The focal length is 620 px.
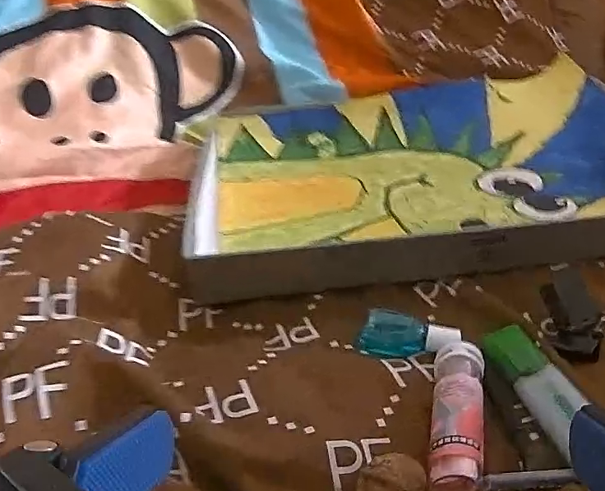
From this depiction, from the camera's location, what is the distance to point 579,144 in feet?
1.67

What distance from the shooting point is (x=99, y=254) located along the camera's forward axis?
389mm

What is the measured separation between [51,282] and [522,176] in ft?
1.24

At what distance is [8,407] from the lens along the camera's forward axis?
25.8cm

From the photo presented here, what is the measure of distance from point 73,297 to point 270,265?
0.12 meters

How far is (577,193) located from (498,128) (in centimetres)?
11.7

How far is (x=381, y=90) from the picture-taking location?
0.60 metres

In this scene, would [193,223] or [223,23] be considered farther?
[223,23]

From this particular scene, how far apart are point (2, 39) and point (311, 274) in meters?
0.42

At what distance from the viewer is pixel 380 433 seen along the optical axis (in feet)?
0.90

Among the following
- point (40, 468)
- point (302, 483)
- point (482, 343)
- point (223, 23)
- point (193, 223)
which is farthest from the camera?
point (223, 23)

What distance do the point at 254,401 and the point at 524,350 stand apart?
143 mm

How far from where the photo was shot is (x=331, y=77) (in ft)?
2.06

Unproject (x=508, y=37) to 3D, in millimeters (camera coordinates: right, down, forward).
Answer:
(233, -244, 655)

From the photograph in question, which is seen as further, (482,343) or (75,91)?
(75,91)

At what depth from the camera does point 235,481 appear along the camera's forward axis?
24.5 cm

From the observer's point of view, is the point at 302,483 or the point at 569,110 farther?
the point at 569,110

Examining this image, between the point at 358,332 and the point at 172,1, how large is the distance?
0.47 metres

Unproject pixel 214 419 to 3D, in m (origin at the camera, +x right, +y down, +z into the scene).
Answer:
(-0.041, 0.080, 0.274)

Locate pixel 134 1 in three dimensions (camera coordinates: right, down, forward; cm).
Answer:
(-18.8, -26.5, 61.7)

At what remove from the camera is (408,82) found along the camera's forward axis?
596 millimetres

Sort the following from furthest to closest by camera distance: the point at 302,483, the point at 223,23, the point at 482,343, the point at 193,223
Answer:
the point at 223,23 > the point at 193,223 > the point at 482,343 > the point at 302,483

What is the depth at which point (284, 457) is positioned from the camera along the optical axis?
0.25 meters
